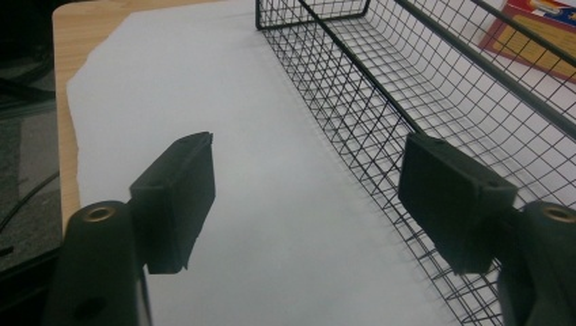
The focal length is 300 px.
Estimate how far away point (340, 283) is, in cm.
17.8
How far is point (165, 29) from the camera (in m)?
0.31
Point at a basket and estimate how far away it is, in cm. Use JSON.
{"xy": [394, 75], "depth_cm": 30.4}
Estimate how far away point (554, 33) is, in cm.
30.7
